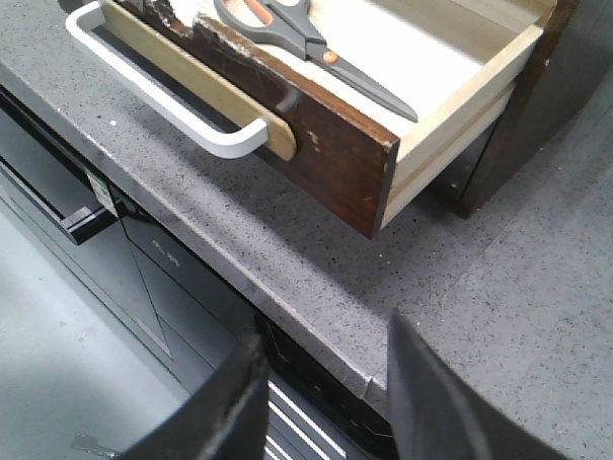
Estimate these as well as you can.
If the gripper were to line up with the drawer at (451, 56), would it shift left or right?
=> right
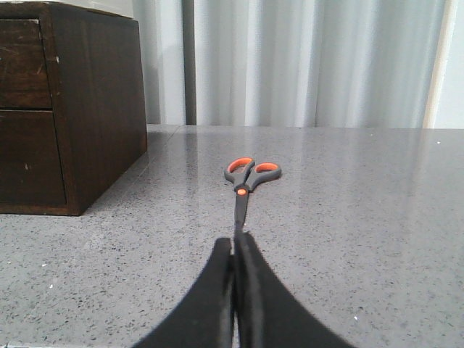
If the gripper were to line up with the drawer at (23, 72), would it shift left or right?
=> left
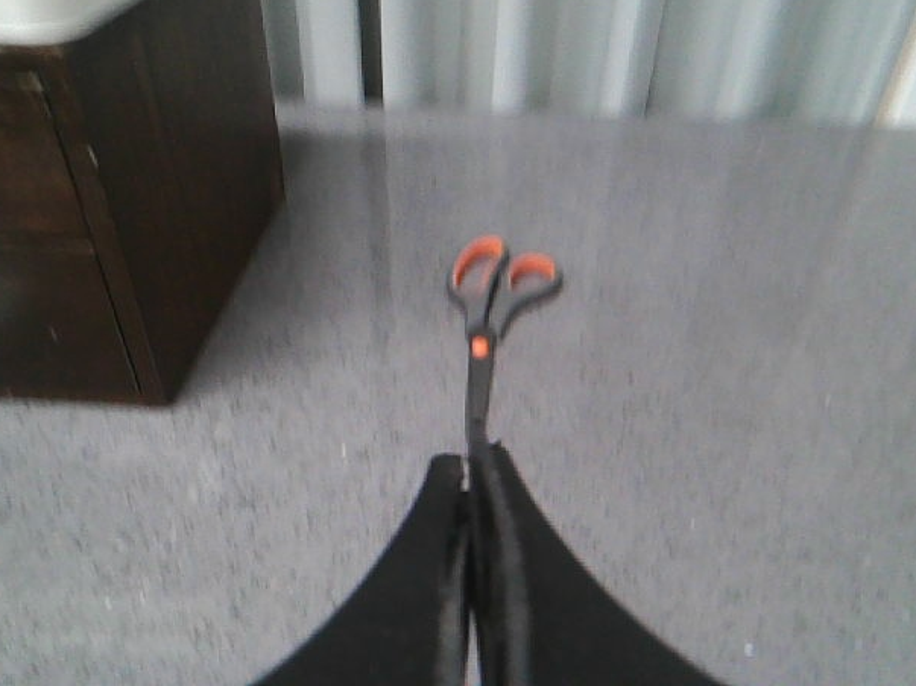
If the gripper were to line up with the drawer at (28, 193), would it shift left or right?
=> left
